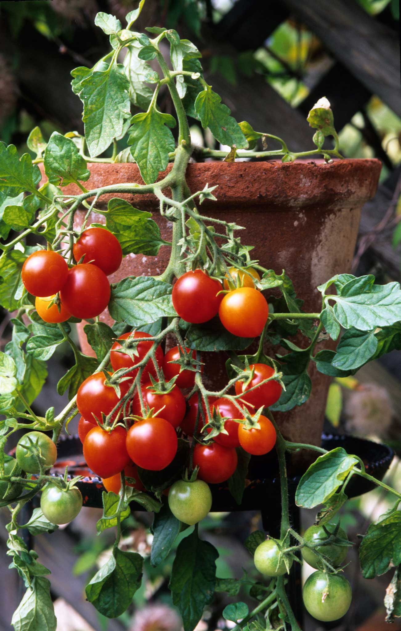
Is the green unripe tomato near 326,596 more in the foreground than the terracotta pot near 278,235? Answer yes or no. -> Yes.
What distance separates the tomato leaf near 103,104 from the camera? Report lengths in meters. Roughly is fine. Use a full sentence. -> From where the picture was taken, the tomato leaf near 103,104 is about 0.53 m away.
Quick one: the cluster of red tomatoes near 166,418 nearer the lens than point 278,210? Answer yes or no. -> Yes.
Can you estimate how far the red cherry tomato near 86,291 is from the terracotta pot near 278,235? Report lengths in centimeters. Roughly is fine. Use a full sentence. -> The actual distance between the terracotta pot near 278,235 and the red cherry tomato near 86,291 is close to 16 cm.
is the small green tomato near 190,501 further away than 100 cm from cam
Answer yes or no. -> No.
